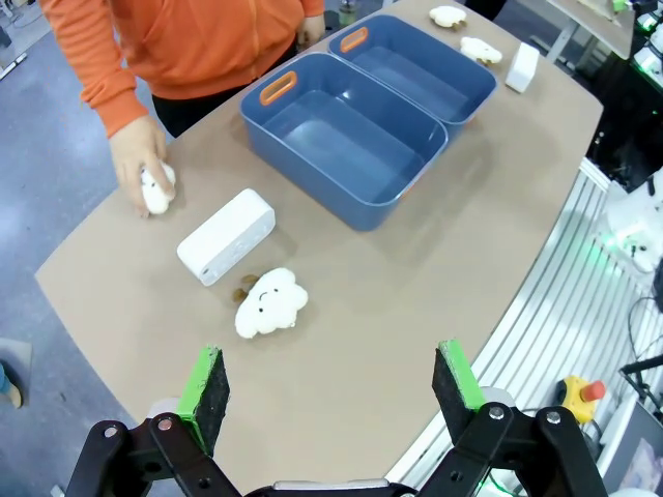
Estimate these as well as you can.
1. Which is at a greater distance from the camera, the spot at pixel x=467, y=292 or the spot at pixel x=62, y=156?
The spot at pixel x=62, y=156.
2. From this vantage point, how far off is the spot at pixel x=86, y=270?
19.6 inches.
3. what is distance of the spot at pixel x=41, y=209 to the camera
57.5 inches.
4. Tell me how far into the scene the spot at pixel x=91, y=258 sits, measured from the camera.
19.9 inches.
